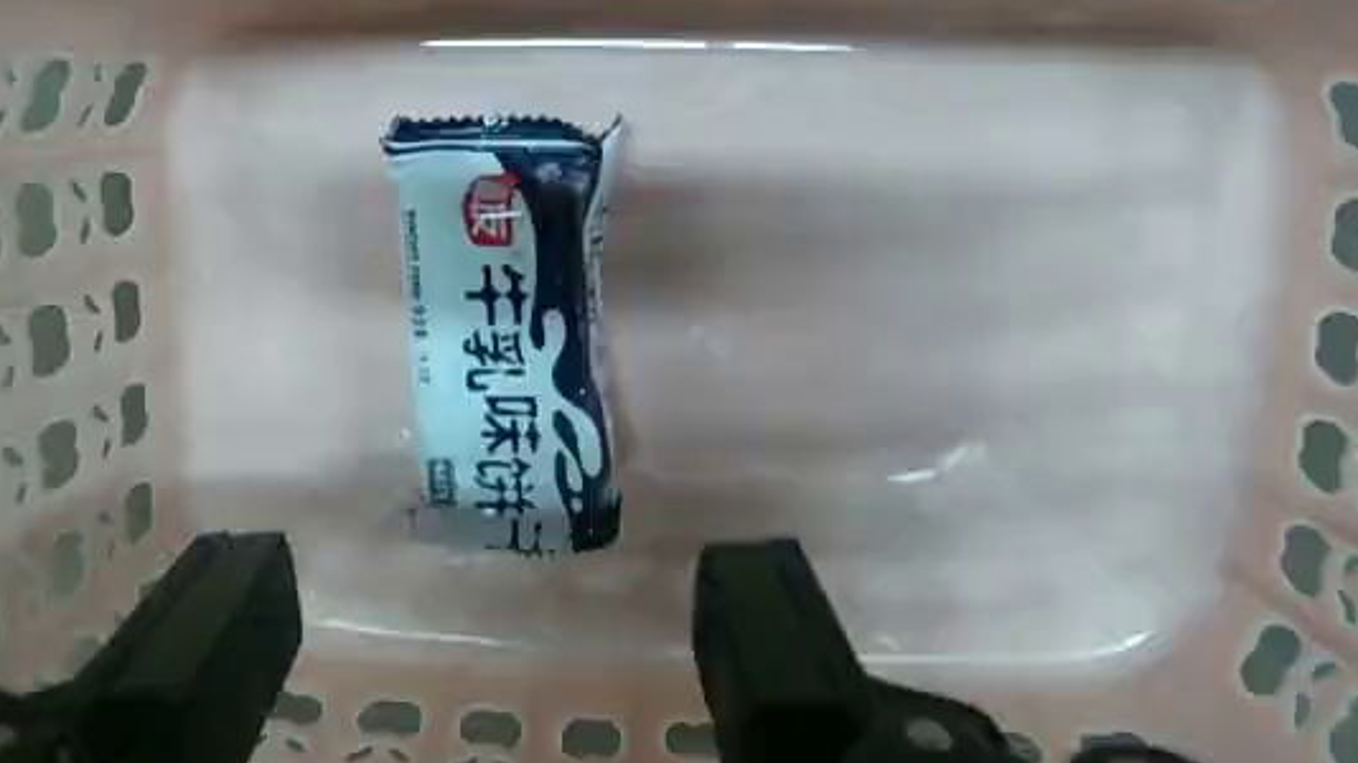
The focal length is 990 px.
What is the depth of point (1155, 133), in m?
0.203
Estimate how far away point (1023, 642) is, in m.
0.223
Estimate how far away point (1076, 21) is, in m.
0.197
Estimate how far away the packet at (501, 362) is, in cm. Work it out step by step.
Real size ≈ 8.8 cm
Opposite edges: (500, 117), (503, 547)
Size in the image = √((503 - 500)² + (547 - 117)²) = 430 px
Distance from the camera = focal length × real size / size in the image = 990 × 8.8 / 430 = 20.3 cm
